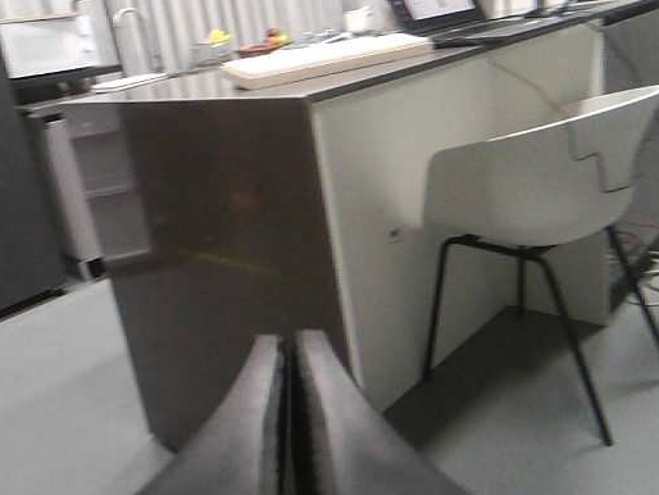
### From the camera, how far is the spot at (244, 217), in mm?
About 1112 mm.

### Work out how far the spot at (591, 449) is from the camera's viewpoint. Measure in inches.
About 59.9 in.

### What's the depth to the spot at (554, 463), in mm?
About 1492 mm.

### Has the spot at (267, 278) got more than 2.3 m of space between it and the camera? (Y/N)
N.

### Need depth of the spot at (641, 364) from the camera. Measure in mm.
About 1798 mm.

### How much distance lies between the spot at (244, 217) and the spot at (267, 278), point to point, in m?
About 0.119 m.

